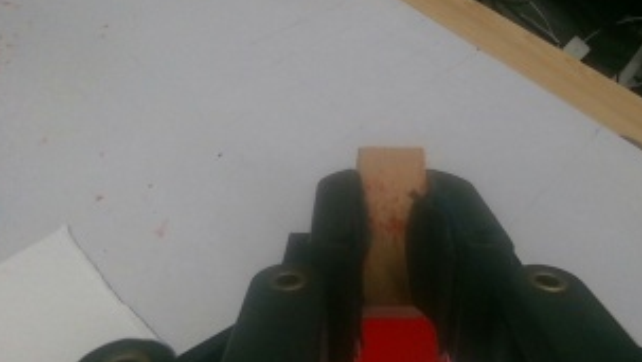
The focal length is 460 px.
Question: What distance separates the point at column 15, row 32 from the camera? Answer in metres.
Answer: About 0.356 m

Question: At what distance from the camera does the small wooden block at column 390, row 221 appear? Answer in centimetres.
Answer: About 9.4 cm

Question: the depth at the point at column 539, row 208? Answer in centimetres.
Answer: About 29.1 cm

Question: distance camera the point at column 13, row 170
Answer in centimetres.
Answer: About 28.0 cm

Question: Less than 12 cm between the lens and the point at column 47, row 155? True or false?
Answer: False

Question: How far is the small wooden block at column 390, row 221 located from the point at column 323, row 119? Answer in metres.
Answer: About 0.237 m

